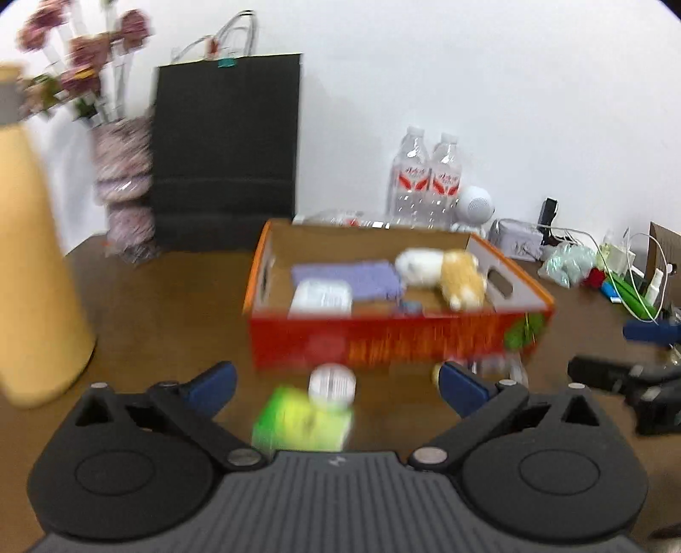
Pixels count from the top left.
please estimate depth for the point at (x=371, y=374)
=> 11.7 inches
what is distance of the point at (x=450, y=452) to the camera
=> 2.4 inches
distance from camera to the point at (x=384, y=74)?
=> 19.4 inches
